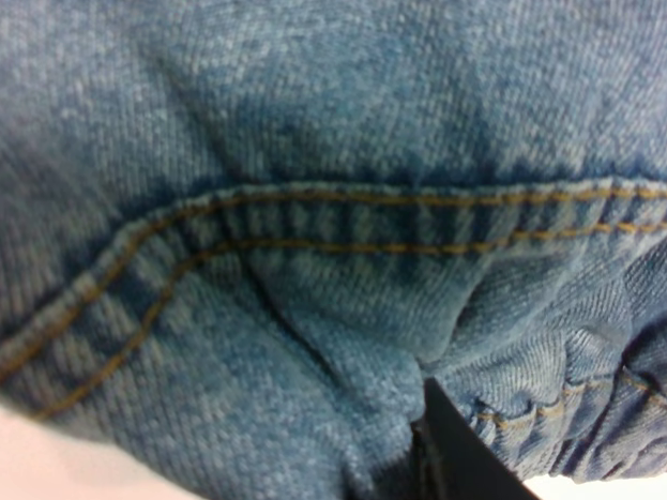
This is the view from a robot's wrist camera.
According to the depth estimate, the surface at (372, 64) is nine centimetres from the camera.
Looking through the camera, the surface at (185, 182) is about nine centimetres away.
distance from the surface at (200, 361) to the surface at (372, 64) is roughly five centimetres
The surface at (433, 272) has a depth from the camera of nine centimetres.
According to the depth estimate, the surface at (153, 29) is nine centimetres from the camera.
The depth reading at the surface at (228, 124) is nine centimetres.
